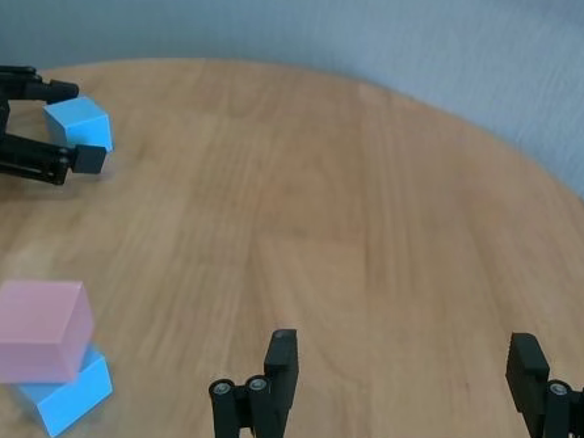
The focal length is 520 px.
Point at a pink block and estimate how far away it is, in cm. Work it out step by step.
Position in the image: (36, 329)
Edges: (33, 281), (33, 382)
Size in the image = 382 - 281 = 101 px
Real size: about 4.0 cm
Depth = focal length * real size / size in the image = 520 * 4.0 / 101 = 20.6 cm
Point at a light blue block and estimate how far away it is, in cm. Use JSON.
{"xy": [59, 404], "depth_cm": 21.5}
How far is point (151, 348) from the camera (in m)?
0.266
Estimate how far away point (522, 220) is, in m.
0.413
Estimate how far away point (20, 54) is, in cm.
77.5
